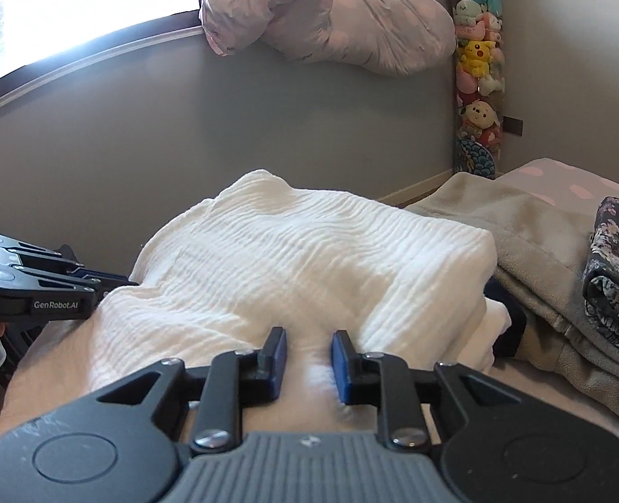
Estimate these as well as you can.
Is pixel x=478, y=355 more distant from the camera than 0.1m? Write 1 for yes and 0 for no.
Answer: 1
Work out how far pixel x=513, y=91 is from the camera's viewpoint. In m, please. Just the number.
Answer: 1.345
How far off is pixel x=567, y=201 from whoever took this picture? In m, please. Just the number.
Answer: 0.530
